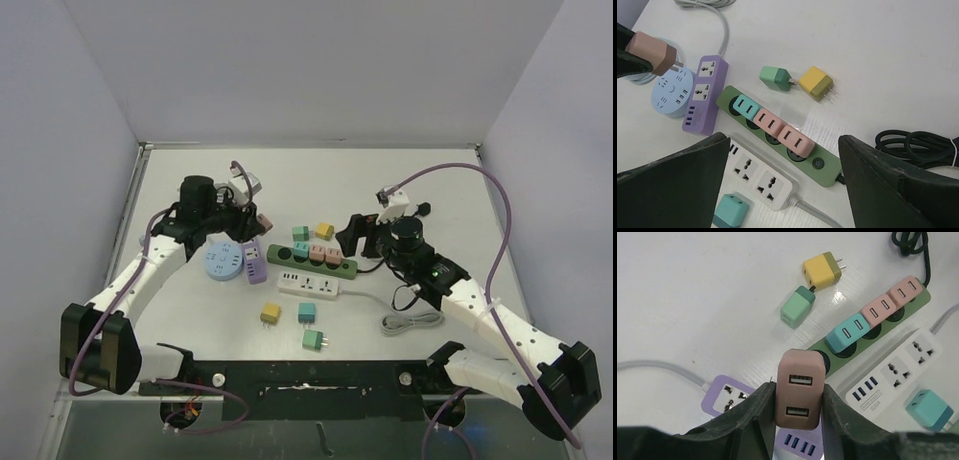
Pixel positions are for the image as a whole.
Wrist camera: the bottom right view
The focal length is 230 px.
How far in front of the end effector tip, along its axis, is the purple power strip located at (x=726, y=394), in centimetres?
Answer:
5.7 cm in the pointing direction.
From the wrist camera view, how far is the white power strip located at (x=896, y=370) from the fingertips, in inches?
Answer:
Close to 7.8 in.
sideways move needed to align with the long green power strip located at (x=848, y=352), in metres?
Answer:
Maybe 0.059 m to the right.
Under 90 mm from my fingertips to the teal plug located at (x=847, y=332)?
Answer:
no
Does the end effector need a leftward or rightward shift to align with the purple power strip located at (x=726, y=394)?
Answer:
Should be left.
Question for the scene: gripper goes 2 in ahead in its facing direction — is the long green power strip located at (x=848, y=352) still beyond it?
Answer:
yes
